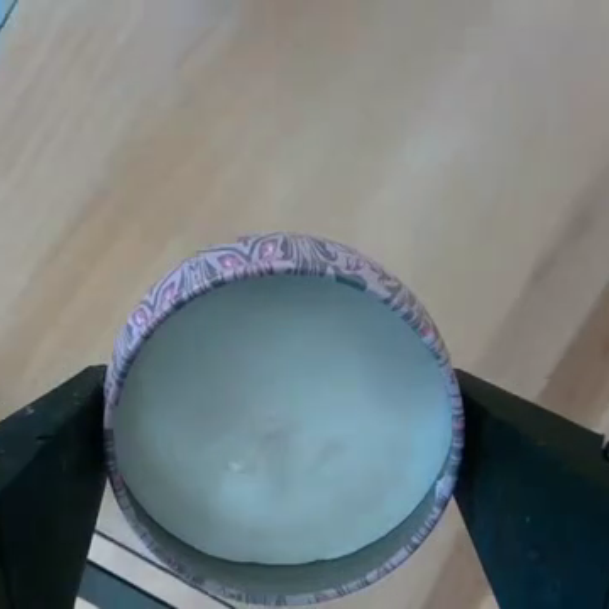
Estimate the camera's range to the small patterned cup. [centimeters] No need to be exact. Format: JSON
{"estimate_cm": 9}
